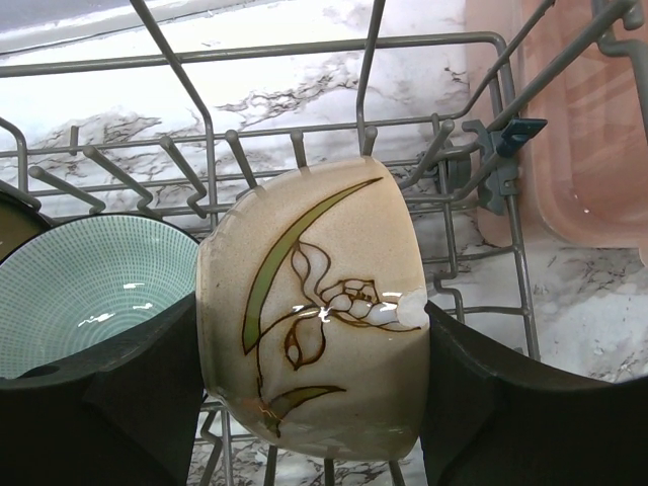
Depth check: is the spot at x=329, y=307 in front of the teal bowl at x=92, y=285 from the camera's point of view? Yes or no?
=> yes
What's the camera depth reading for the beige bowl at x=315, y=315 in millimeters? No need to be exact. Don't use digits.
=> one hundred six millimetres
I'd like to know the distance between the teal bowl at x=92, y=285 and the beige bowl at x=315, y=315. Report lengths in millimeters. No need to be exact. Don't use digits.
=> one hundred fifty-two millimetres
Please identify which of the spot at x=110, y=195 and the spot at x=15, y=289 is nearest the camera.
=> the spot at x=15, y=289
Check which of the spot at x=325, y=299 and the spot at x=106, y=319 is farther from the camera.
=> the spot at x=106, y=319
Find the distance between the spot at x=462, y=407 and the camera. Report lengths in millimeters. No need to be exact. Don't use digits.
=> eighty-two millimetres
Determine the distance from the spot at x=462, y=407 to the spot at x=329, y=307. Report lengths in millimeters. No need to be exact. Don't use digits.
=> forty millimetres
